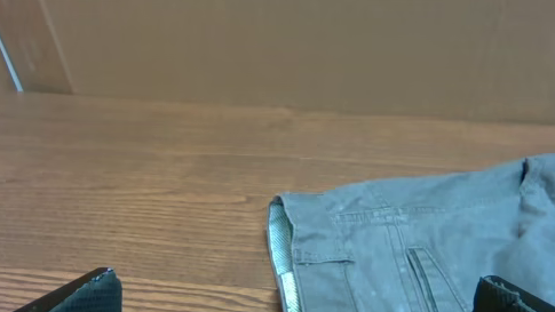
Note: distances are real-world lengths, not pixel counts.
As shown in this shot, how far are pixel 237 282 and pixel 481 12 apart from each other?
490 mm

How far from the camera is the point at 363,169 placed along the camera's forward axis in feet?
1.508

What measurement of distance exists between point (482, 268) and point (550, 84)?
1.347ft

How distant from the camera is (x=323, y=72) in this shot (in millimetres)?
586

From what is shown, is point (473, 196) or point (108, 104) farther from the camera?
point (108, 104)

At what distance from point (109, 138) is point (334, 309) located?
0.409m

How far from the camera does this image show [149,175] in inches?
17.65

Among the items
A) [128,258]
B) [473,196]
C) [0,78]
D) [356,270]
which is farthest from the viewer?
[0,78]

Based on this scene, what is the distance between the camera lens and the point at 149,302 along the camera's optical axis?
0.956ft

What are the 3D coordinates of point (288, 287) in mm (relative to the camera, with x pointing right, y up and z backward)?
(9, -97, -274)

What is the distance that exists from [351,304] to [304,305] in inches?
1.34

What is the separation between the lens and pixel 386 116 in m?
0.604

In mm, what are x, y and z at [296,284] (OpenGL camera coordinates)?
(14, -94, -271)

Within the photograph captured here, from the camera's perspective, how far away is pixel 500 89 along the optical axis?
0.564 metres

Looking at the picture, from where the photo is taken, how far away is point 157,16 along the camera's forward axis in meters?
0.574

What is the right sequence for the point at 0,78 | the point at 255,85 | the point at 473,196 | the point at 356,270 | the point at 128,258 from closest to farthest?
the point at 356,270 → the point at 128,258 → the point at 473,196 → the point at 255,85 → the point at 0,78

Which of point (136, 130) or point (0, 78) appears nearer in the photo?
point (136, 130)

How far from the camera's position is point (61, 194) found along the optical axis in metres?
0.414

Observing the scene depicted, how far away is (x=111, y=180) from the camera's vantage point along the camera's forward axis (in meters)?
0.439

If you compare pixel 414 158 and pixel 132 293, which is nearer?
pixel 132 293

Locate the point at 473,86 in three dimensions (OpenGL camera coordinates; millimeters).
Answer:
(309, 110, -567)

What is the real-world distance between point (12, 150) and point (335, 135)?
0.432 meters

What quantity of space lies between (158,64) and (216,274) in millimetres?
415
